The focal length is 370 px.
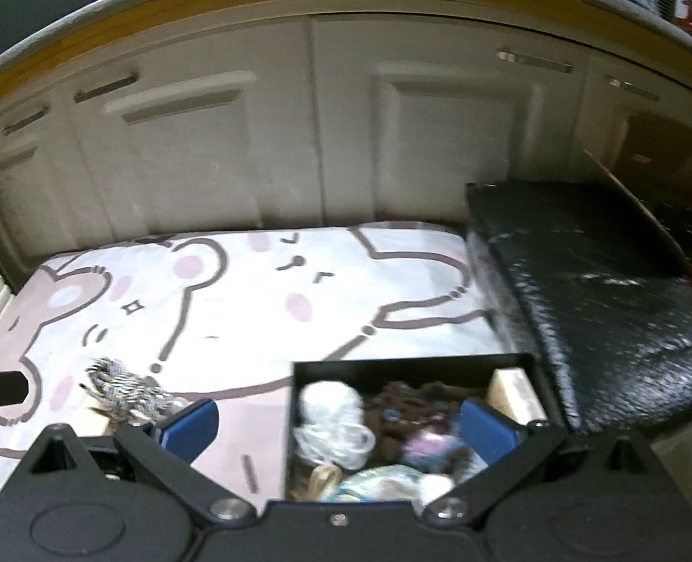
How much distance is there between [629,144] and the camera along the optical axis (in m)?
0.418

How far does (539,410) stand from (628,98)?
46.1cm

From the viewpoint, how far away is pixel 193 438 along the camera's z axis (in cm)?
10.0

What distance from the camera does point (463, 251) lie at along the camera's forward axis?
48.5cm

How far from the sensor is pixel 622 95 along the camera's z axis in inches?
14.63

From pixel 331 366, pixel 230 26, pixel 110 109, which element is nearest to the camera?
pixel 331 366

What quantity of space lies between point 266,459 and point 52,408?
0.266 metres

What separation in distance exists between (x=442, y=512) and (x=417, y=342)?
32.8cm

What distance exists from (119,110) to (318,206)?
1.032 feet

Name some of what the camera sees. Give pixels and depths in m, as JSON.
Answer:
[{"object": "black box", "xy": [415, 367], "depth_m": 0.281}, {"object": "black padded bench", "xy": [601, 287], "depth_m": 0.307}]

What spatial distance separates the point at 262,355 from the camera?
1.197 feet

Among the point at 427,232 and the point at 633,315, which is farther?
the point at 427,232

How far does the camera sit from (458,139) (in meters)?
0.448

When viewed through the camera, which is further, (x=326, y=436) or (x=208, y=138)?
(x=208, y=138)

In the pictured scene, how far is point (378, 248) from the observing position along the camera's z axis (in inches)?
19.08

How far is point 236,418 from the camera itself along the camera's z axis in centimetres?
31.0

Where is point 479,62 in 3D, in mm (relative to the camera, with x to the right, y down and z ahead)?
(158, -265, 373)

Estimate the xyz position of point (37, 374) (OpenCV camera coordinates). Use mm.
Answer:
(-388, 108, 342)
